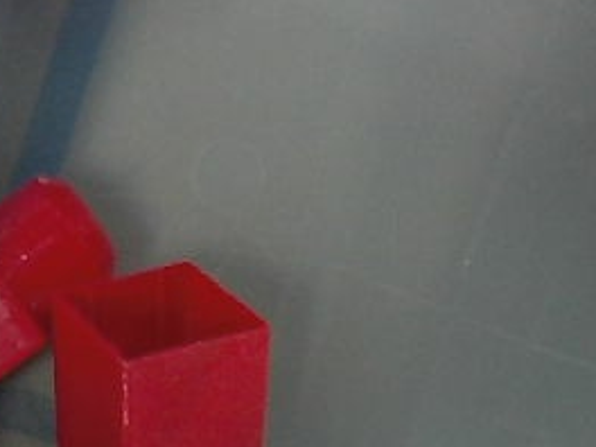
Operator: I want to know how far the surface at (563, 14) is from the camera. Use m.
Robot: It's about 0.245 metres away.
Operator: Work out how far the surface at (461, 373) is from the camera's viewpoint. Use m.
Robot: Maybe 0.242 metres.
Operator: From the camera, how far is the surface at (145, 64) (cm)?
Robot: Around 23.1 centimetres.
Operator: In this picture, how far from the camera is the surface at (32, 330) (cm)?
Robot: 19.2 centimetres, roughly.
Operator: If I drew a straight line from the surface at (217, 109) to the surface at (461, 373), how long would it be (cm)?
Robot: It comes to 8.1 centimetres.
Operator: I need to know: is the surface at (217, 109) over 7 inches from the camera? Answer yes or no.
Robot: yes
